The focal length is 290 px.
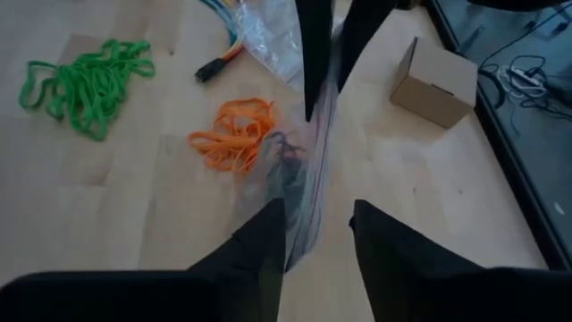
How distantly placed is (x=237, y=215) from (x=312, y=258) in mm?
89

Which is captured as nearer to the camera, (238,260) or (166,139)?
(238,260)

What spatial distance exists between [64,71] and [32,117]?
6.0 centimetres

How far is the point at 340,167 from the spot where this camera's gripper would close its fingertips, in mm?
257

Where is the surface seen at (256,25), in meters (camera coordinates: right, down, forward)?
(-0.049, -0.211, 0.447)

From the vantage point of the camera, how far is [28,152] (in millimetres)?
283

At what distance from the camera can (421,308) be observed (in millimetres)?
57

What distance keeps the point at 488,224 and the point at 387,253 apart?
0.383 metres

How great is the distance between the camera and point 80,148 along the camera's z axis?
297 millimetres

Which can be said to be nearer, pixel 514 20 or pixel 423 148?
pixel 423 148

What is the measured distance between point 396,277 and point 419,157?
36.8cm

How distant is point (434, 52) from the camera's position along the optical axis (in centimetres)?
43.8

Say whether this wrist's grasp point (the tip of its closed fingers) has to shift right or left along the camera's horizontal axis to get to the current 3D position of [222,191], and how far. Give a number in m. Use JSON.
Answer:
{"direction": "left", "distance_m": 0.081}

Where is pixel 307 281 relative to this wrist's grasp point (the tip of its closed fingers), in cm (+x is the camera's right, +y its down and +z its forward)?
(0.8, 9.9, 17.5)

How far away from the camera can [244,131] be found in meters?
0.338

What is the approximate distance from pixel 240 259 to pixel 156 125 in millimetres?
308

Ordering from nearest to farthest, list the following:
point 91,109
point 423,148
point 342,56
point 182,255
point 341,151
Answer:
point 342,56 → point 182,255 → point 91,109 → point 341,151 → point 423,148

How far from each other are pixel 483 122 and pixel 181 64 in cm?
46.3

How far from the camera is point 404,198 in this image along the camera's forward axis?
0.359 m

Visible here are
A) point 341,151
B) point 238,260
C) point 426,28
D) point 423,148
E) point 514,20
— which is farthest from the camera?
point 514,20

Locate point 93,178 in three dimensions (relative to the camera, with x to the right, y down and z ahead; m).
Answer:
(-0.194, 0.016, 0.286)

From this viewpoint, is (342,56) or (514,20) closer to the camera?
(342,56)

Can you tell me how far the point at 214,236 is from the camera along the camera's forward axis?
0.285 meters

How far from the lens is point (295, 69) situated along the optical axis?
1.387ft

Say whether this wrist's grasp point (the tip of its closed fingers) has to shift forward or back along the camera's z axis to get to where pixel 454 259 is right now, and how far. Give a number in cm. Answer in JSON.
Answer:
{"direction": "back", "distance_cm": 4.8}

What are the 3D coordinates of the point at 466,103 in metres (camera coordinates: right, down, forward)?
(0.245, -0.081, 0.397)

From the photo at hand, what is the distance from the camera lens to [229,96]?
1.227 ft
